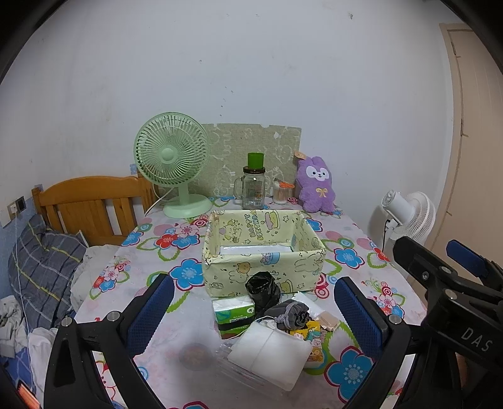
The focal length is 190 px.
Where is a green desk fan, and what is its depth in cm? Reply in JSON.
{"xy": [172, 145], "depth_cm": 43.9}
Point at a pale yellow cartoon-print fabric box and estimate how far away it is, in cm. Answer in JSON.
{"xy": [295, 270], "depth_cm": 29.9}
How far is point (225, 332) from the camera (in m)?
0.240
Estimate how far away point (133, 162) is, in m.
0.651
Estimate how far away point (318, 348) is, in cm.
20.8
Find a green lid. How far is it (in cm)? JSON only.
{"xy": [255, 158], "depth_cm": 57.8}
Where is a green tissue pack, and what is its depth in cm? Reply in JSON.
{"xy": [234, 313], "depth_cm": 22.7}
